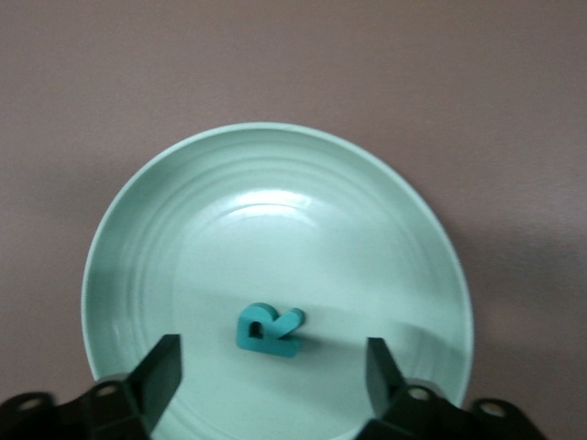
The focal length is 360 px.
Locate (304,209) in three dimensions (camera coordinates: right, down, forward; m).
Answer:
(0.005, -0.008, 0.188)

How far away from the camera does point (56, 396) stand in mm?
234

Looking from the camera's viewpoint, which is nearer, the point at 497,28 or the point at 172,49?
the point at 497,28

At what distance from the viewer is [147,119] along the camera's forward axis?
209 mm

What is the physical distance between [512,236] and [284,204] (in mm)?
115

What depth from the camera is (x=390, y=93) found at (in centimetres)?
18.2

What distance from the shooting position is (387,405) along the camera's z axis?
11.4 cm

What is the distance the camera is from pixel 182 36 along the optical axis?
0.201 meters

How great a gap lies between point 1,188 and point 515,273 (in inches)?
12.27

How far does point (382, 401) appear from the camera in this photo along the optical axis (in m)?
0.123

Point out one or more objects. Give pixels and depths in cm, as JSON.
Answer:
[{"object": "pale green plate", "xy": [275, 220], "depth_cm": 19.2}]

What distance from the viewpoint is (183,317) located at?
20.6cm

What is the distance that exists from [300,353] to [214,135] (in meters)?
0.123

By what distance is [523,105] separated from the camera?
0.560ft

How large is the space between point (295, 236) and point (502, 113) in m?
0.119

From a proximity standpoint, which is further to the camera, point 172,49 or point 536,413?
point 172,49

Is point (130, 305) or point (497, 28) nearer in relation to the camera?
point (497, 28)

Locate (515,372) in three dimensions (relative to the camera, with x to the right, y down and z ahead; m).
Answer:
(0.111, 0.076, 0.179)
